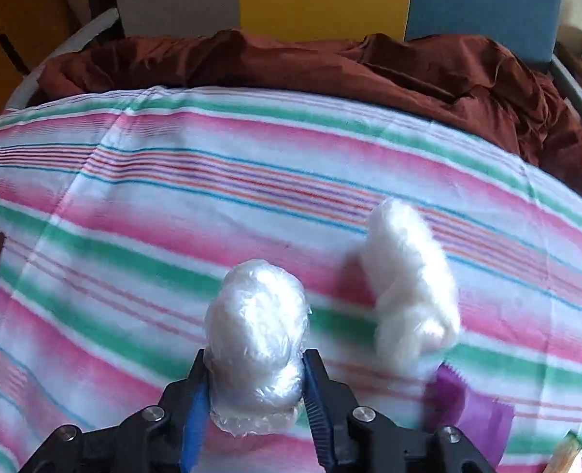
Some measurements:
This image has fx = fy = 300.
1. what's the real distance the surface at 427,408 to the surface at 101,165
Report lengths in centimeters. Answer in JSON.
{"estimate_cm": 27.1}
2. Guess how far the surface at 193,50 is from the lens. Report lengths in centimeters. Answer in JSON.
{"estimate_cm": 23.6}
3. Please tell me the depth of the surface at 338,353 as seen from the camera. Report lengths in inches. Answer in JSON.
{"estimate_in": 5.2}
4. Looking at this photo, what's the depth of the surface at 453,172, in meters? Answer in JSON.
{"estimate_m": 0.183}
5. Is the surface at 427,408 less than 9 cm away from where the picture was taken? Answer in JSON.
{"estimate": false}
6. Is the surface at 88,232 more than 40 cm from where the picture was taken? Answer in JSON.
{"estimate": false}
